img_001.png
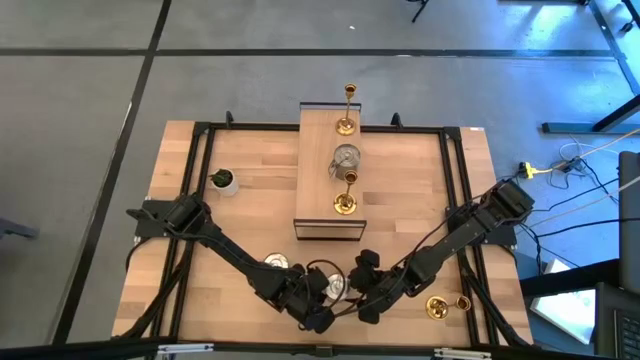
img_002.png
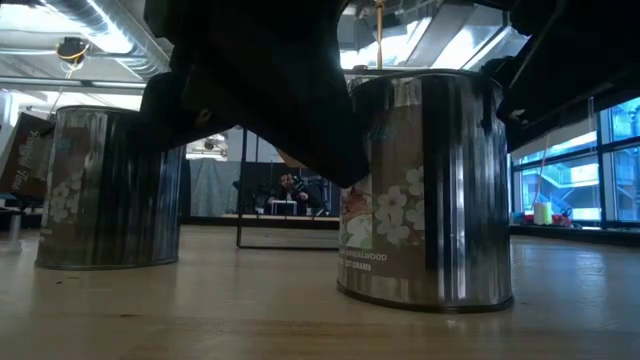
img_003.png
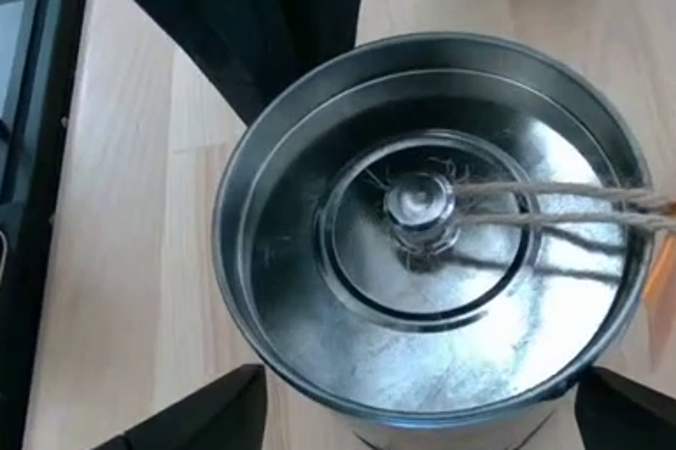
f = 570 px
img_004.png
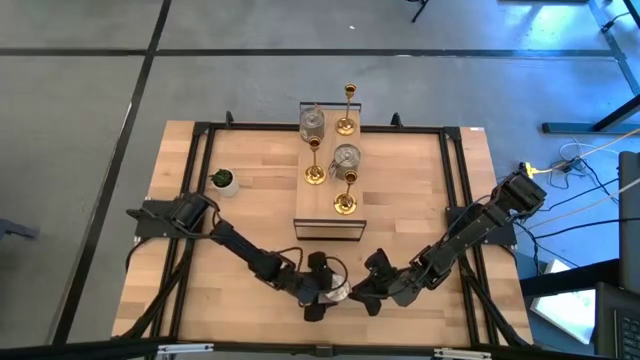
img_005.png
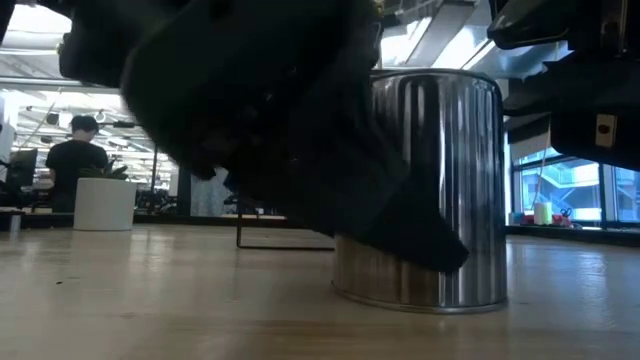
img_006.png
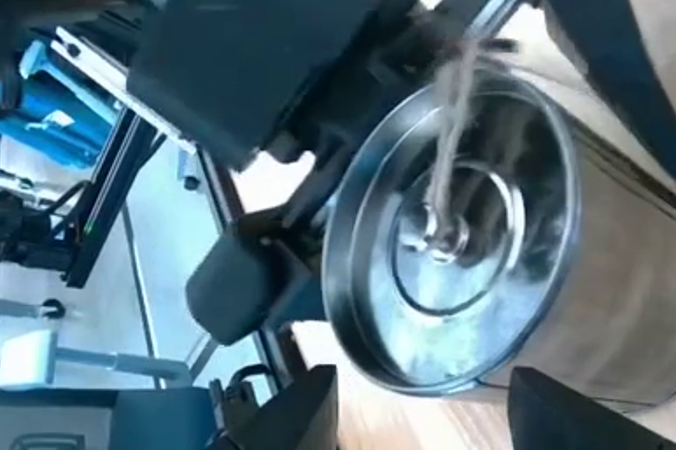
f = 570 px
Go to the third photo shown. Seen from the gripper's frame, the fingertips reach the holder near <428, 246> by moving 0.0 inches left, 1.1 inches up and 0.0 inches forward.
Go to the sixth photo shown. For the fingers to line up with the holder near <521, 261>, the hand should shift 0.8 inches right.
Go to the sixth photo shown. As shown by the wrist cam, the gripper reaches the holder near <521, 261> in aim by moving up.
